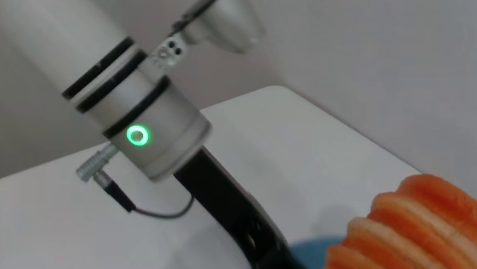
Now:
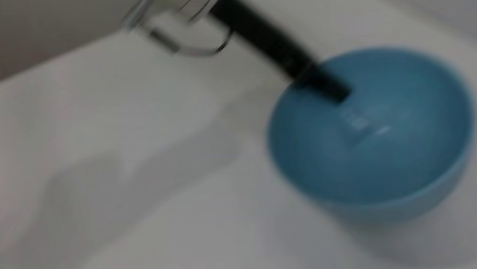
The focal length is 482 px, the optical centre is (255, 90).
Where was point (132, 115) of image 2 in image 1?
[70, 264]
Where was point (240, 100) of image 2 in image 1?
[196, 253]
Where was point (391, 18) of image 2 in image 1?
[352, 172]
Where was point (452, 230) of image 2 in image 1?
out of view
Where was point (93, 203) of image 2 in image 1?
out of view
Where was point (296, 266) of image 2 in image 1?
out of view
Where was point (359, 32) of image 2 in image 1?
[321, 184]
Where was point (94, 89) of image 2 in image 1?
[31, 229]
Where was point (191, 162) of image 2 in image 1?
out of view
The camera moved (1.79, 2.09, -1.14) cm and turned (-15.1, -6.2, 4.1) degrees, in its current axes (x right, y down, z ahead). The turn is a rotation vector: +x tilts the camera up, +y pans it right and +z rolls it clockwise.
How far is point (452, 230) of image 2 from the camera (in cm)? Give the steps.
Same point in image 1: out of view, so can't triangulate
Estimated depth ≈ 35.8 cm
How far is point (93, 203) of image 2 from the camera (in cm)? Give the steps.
Same point in image 1: out of view, so can't triangulate
Estimated depth ≈ 45.5 cm
